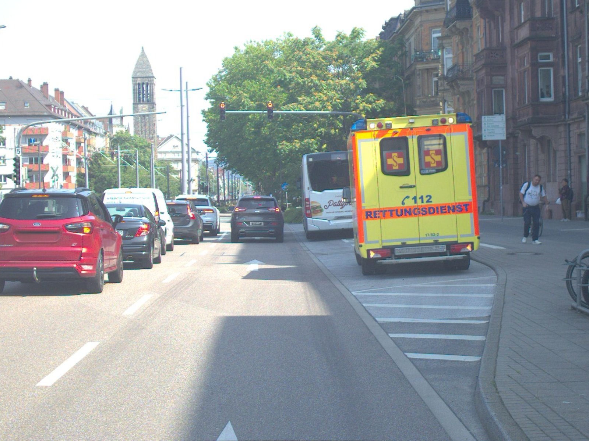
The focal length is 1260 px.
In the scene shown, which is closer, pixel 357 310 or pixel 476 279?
pixel 357 310

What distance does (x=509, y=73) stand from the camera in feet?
213

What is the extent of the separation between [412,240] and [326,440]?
1410 cm

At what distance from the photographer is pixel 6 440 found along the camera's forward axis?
310 inches

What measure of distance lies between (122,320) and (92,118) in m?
45.7

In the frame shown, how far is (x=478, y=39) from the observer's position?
77.7m

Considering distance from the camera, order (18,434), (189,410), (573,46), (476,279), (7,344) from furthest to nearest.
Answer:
1. (573,46)
2. (476,279)
3. (7,344)
4. (189,410)
5. (18,434)

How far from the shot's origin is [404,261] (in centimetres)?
2161

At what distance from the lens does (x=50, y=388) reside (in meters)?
9.94

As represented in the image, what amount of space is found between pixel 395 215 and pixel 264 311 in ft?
18.8

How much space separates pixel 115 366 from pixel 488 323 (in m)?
4.85

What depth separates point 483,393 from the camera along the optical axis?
961 cm

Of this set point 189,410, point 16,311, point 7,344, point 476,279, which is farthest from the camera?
point 476,279

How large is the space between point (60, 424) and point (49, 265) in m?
10.4

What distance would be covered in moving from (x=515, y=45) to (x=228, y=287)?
4724cm

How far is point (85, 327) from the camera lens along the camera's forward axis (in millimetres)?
14422

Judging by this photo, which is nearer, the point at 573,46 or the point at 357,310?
the point at 357,310

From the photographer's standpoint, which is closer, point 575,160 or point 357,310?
point 357,310

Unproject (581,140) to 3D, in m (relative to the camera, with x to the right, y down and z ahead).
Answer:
(11.98, -3.33, 52.85)

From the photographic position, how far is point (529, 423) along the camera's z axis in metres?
7.73

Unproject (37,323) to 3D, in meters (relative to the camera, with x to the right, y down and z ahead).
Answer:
(-3.02, 1.21, 14.78)

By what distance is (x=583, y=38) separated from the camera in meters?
52.3

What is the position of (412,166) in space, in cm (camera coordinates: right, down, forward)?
(203, -93, 2181)
